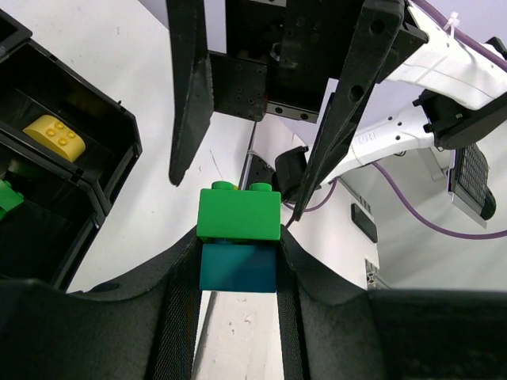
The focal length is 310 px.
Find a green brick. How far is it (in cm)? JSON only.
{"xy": [239, 214], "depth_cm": 11.2}
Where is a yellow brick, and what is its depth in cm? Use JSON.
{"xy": [54, 136], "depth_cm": 36.4}
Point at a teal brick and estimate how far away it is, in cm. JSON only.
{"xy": [238, 267], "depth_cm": 11.4}
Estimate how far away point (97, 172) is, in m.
0.411
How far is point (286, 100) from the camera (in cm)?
22.1
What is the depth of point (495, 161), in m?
0.944
